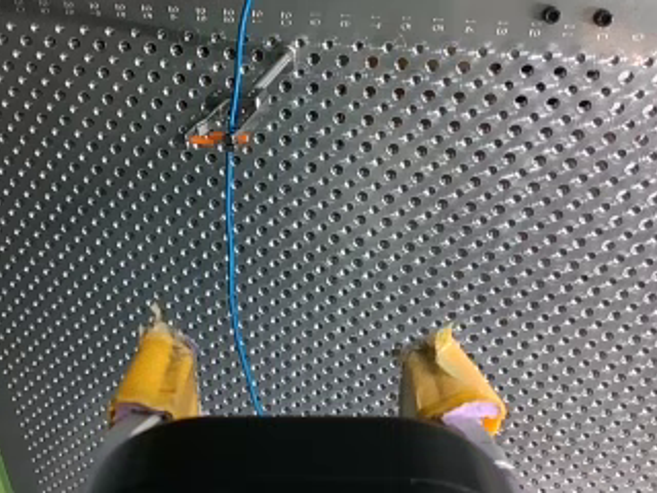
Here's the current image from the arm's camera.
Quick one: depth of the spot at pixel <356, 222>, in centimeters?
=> The spot at pixel <356, 222> sits about 48.9 cm away.
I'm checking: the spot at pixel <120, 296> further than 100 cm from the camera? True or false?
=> false
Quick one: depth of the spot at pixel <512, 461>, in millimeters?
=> It's about 588 mm away.
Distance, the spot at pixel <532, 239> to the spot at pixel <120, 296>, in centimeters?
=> ~36.4 cm
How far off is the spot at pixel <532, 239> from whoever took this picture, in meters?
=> 0.472 m.
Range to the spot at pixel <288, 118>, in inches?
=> Looks like 17.9 in.
